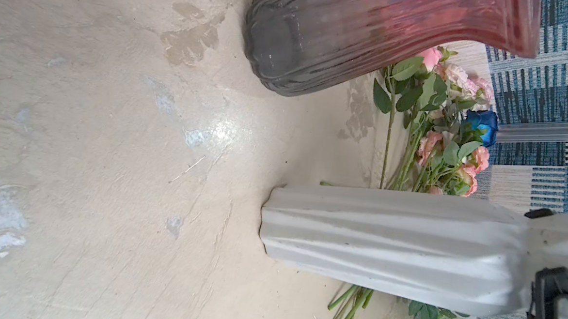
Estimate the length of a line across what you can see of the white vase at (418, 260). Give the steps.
Actual size: about 7.6 cm
Endpoints: (413, 299), (428, 195)
Size in pixels = sqrt((428 - 413)^2 + (299 - 195)^2) = 105 px
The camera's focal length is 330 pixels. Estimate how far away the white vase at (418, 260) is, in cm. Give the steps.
Depth = focal length * actual size / size in pixels = 330 * 7.6 / 105 = 23.9 cm
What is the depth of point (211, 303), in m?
0.292
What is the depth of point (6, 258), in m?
0.183
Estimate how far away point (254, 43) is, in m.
0.306
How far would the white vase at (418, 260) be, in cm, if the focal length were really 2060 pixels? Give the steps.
Depth = focal length * actual size / size in pixels = 2060 * 7.6 / 105 = 149.1 cm
